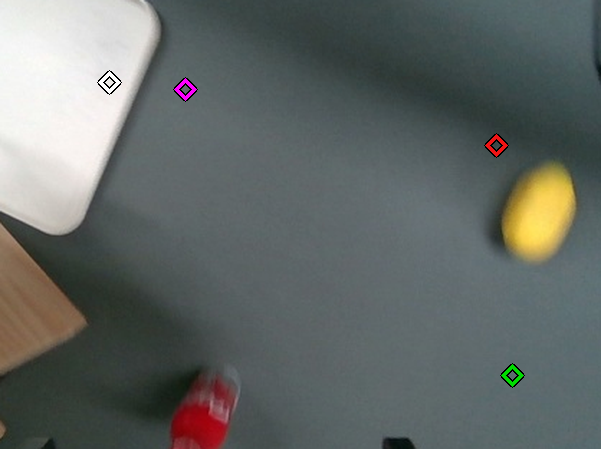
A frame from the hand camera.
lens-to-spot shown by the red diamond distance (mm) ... 595
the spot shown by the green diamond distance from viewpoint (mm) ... 610
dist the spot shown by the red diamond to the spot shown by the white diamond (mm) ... 411
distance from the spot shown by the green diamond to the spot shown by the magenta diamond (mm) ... 467
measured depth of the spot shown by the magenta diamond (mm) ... 588
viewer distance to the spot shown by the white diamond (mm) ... 587
